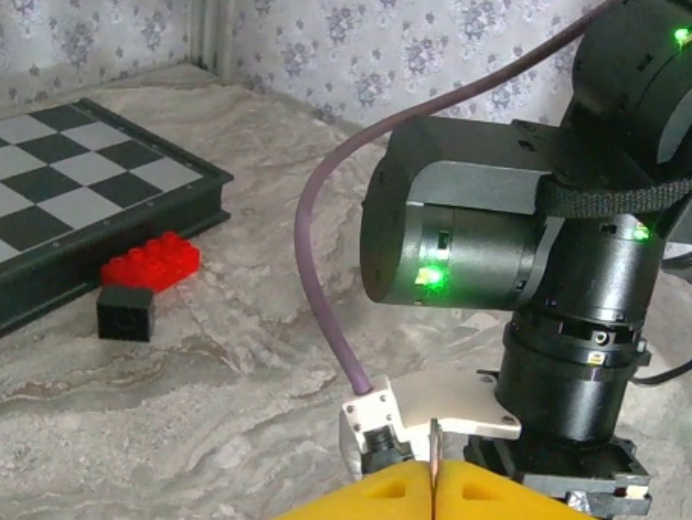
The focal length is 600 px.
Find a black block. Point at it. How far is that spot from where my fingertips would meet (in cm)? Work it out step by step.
Where the fingertips would meet: at (430, 499), depth ≈ 9.3 cm
Black block: at (125, 307), depth ≈ 37.7 cm
Forward = object depth − fingertip depth = 37.7 − 9.3 = 28.4 cm
Right of the fingertips ≈ -18.9 cm
Down from the fingertips ≈ -1.4 cm
Total distance = √(forward² + right² + down²) = √(28.4² + (-18.9)² + (-1.4)²) = 34.1 cm
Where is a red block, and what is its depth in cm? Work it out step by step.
Pixel: (168, 258)
Opposite edges: (141, 248), (162, 290)
Size in the image = √((162 − 141)² + (290 − 248)²) = 47 px
Actual size ≈ 3.5 cm
Depth = focal length × actual size / size in the image = 600 × 3.5 / 47 = 44.7 cm
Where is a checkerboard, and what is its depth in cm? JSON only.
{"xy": [29, 188], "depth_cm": 42.9}
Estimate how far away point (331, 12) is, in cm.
76.7
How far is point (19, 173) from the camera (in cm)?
44.0
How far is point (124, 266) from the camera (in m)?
0.419
